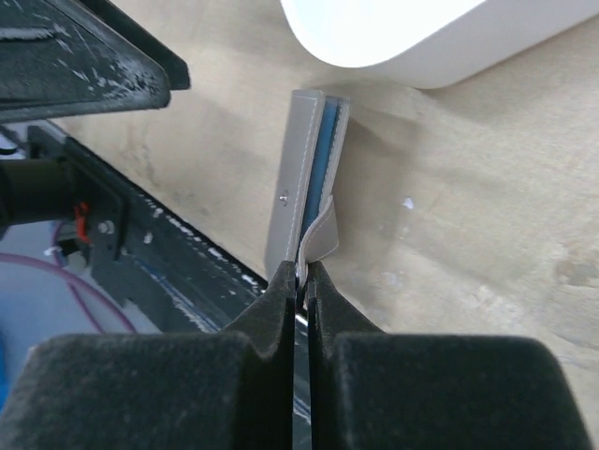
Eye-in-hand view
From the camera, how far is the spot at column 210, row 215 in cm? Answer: 28.8 centimeters.
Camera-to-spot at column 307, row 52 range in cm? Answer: 21.5 centimeters.
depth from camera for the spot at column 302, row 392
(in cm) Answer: 11.8 centimeters.
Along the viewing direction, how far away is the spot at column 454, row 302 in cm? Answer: 19.3 centimeters.
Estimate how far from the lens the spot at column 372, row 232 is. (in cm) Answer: 21.2 centimeters.
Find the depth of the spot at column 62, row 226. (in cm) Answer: 42.2 centimeters.
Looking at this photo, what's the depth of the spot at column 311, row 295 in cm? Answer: 10.6 centimeters.
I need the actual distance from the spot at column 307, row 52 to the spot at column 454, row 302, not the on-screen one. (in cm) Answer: 16.3 centimeters.
